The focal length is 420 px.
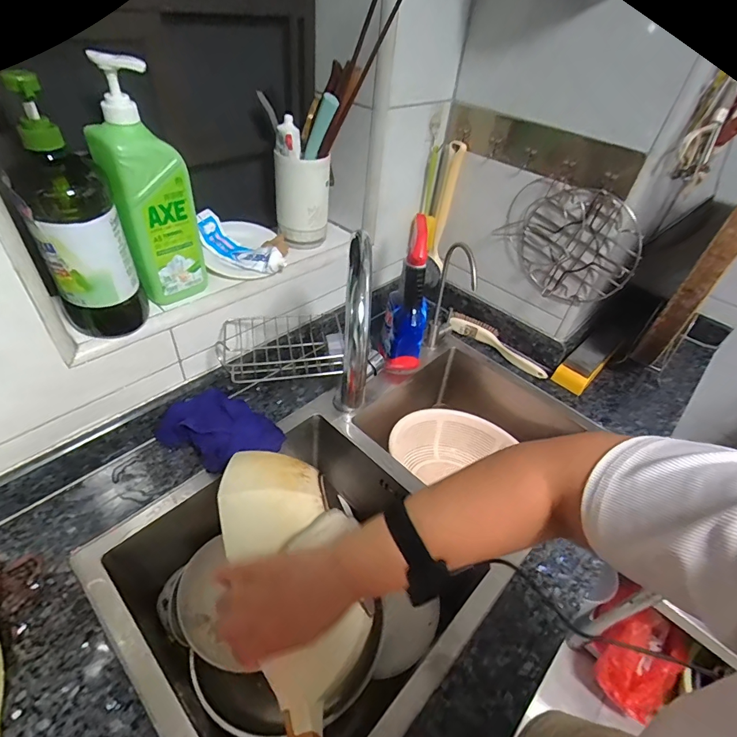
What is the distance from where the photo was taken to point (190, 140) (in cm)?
64.4

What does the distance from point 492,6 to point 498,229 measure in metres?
0.518

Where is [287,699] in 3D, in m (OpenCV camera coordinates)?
(-0.077, 0.315, 0.397)

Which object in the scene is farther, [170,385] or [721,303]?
[721,303]

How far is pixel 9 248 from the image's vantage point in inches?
16.27

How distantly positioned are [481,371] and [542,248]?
0.268 metres

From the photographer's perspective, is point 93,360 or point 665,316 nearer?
point 93,360

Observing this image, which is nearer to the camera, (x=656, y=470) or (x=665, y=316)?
(x=656, y=470)

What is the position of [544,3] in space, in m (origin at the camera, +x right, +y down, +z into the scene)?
(0.309, -0.642, 0.735)

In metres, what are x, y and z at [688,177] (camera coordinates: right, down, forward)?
(0.549, -0.327, 0.716)

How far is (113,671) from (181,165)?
0.581 meters

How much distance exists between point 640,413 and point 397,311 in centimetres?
50.5

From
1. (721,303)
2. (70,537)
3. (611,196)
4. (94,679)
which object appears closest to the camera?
(94,679)

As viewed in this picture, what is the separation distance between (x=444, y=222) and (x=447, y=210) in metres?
0.031

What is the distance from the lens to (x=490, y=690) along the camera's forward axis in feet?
1.520

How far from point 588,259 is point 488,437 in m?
0.389

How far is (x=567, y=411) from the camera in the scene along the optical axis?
0.793m

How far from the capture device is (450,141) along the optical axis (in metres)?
0.833

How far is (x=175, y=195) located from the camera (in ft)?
1.732

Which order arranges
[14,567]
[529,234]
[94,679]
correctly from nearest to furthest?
[94,679], [14,567], [529,234]

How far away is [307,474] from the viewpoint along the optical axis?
0.525 m

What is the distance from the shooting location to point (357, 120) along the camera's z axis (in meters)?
0.703

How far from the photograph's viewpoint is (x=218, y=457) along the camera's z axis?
2.023 ft
